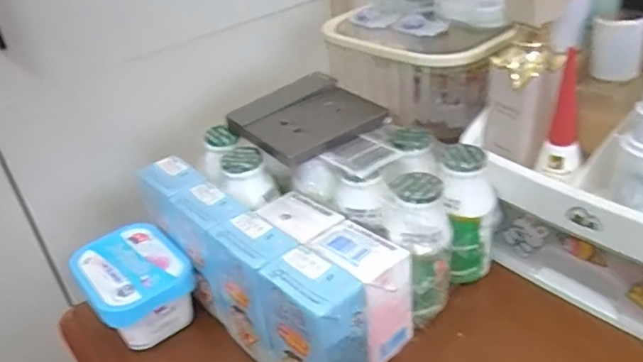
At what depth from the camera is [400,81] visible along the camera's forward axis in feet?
1.825

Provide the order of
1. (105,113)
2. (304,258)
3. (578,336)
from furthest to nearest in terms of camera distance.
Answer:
(105,113), (578,336), (304,258)

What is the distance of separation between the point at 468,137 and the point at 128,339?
10.47 inches

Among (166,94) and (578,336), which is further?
(166,94)

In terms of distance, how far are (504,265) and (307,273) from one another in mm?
174

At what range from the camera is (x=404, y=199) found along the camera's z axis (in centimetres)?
32.9

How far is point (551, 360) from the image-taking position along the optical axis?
336mm

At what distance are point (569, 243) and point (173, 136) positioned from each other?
16.46 inches

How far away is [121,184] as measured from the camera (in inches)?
24.54

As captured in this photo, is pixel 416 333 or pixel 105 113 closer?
pixel 416 333

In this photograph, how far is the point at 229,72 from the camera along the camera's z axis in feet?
1.978

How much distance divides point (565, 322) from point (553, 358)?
0.034 meters

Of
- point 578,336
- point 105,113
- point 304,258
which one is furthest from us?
point 105,113

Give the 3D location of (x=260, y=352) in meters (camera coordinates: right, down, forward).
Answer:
(-0.037, 0.104, 0.341)

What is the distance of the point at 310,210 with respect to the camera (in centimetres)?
36.5

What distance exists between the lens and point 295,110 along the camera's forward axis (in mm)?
415

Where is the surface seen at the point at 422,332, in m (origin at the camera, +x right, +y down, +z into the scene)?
(0.065, 0.098, 0.362)

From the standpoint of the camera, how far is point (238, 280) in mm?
331

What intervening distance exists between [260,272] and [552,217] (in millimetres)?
186

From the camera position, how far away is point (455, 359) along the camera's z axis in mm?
345

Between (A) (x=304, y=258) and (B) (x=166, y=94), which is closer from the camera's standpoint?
(A) (x=304, y=258)

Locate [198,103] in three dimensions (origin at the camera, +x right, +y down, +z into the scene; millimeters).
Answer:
(-132, -84, 605)

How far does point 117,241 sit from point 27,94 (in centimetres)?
17.9
